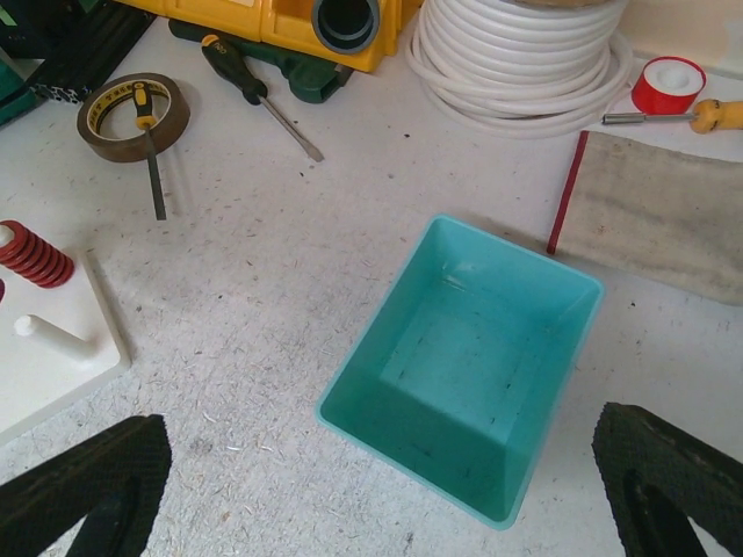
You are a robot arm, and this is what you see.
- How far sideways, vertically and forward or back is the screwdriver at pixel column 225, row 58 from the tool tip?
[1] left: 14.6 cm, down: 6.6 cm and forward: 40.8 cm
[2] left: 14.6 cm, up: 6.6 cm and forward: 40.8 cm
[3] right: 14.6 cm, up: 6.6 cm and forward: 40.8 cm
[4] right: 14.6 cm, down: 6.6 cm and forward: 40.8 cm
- [2]
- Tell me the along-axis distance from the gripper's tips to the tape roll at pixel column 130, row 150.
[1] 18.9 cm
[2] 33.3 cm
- [2]
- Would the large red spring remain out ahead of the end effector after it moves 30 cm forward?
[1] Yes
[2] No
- [2]
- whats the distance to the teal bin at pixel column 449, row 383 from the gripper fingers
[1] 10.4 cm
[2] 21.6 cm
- [2]
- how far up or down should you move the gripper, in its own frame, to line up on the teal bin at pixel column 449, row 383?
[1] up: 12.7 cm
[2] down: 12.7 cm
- [2]
